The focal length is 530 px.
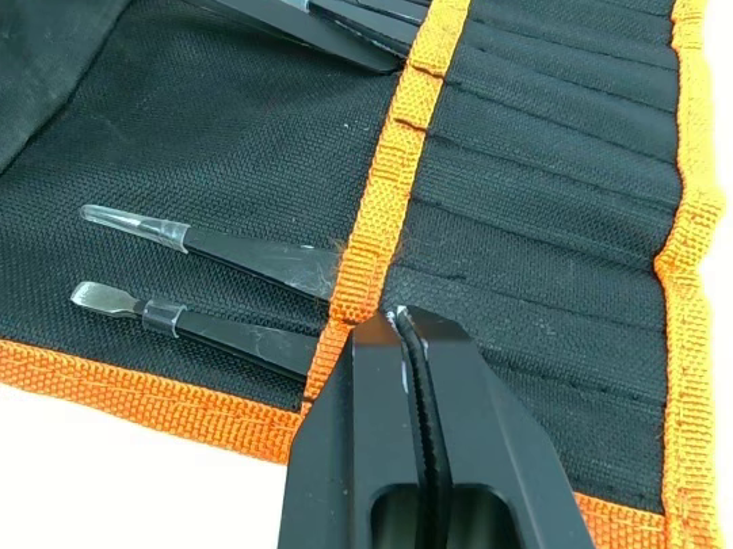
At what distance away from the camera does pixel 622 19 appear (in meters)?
0.139

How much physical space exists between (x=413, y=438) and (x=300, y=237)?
0.054 m

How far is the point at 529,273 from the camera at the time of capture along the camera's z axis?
0.346 ft

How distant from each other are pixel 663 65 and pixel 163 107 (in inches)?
4.70

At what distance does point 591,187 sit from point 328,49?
0.212 ft

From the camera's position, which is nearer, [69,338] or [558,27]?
[69,338]

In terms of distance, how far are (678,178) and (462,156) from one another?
0.047 meters

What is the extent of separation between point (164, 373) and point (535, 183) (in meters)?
0.081

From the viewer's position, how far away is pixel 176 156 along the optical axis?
4.66 inches

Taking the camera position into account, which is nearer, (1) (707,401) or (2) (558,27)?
(1) (707,401)

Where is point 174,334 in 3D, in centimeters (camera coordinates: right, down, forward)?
(-3.5, 1.1, 9.8)

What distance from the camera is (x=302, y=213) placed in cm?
10.9

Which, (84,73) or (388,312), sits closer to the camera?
(388,312)

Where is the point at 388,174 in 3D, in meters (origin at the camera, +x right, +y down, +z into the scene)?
(0.004, -0.020, 0.110)

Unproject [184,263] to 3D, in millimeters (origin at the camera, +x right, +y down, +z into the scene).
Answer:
(-35, -2, 103)

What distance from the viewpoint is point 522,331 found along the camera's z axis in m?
0.100

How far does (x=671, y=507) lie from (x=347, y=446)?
0.061m

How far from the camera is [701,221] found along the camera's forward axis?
0.368 ft

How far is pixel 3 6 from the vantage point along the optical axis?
121 millimetres

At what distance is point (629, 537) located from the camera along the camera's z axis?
0.284 ft

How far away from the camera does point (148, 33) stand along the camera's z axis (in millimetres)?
130
